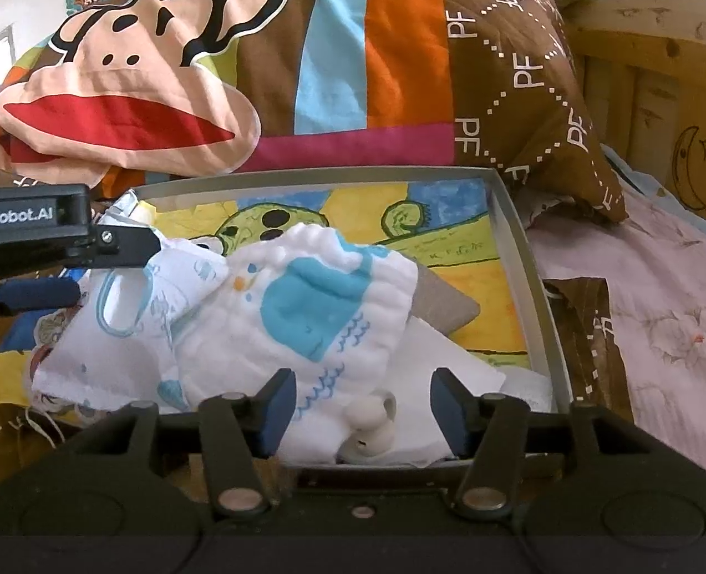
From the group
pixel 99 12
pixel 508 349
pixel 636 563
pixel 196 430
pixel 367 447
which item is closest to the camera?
pixel 636 563

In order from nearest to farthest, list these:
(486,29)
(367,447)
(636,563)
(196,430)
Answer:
(636,563)
(196,430)
(367,447)
(486,29)

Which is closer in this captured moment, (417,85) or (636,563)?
(636,563)

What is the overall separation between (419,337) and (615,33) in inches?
22.22

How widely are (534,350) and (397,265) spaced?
95 millimetres

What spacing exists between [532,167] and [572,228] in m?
0.068

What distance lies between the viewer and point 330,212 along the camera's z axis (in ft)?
1.237

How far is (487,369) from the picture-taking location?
0.663 feet

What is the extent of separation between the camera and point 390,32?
34.6 centimetres

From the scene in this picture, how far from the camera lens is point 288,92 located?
37.3 cm

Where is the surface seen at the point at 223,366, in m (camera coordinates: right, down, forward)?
(-0.057, 0.034, 0.178)

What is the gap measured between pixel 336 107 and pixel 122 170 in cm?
25.2

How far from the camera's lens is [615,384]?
0.641 feet

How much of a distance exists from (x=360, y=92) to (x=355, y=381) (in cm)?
28.7

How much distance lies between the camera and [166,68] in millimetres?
382

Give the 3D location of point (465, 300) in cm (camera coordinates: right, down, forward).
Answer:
(6.7, 0.8, 24.7)

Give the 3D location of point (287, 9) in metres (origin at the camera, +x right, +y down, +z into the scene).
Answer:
(-0.072, -0.294, 0.374)

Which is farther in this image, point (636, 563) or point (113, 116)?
point (113, 116)

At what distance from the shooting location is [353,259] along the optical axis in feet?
0.650

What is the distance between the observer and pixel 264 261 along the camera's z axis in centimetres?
19.9

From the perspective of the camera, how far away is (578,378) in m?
0.201

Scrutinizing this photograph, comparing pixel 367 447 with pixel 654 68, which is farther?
pixel 654 68

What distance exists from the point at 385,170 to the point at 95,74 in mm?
363
